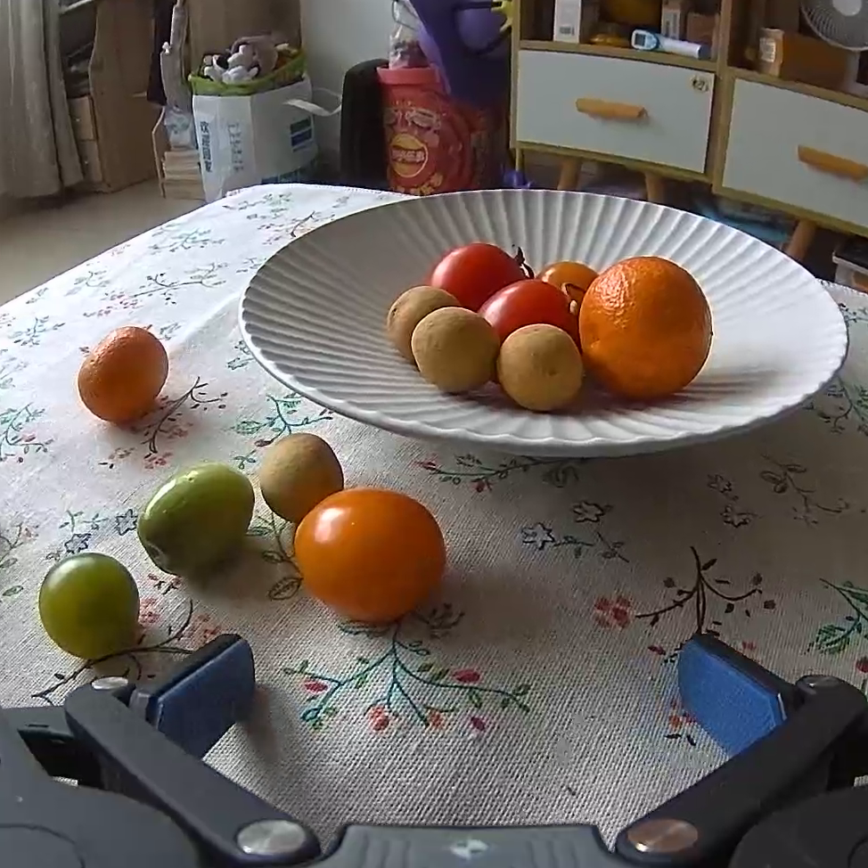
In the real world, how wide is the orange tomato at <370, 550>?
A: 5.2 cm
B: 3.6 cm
B
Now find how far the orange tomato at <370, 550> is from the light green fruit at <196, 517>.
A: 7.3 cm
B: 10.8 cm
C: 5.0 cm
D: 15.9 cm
C
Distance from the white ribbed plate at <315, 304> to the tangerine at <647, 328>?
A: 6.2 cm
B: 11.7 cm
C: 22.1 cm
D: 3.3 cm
B
